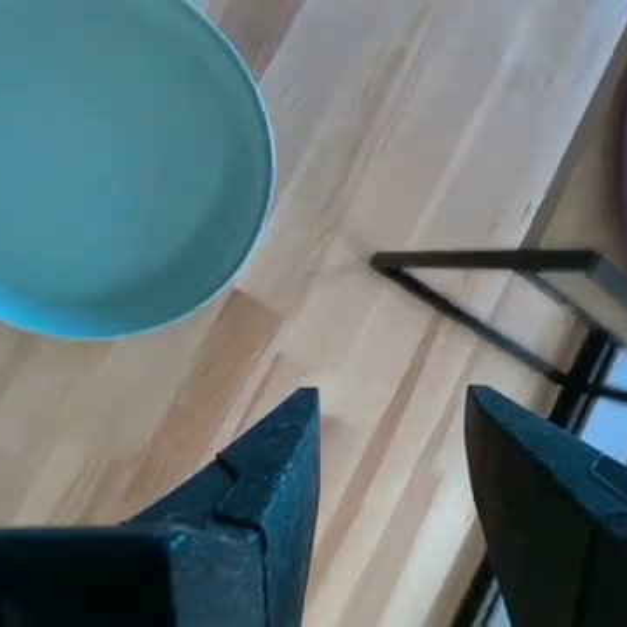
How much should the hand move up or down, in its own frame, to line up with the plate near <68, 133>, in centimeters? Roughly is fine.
Move 4 centimeters up.
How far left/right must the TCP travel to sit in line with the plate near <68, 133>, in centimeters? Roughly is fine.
Roughly 15 centimeters to the left.
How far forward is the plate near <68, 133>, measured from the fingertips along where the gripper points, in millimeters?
About 209 millimeters.
